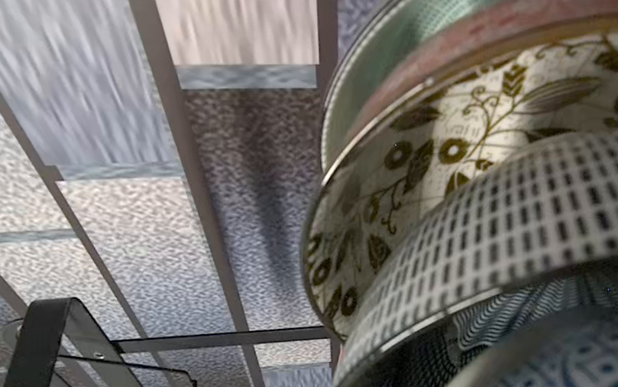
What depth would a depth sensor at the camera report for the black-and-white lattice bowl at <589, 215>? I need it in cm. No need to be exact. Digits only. 6
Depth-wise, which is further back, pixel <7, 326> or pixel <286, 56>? pixel <7, 326>
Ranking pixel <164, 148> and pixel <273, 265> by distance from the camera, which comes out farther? pixel <273, 265>
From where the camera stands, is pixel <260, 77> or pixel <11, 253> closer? pixel <260, 77>
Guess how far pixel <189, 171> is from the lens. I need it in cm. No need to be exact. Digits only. 37
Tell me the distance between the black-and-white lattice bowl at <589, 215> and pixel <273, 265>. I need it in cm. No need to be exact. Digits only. 40
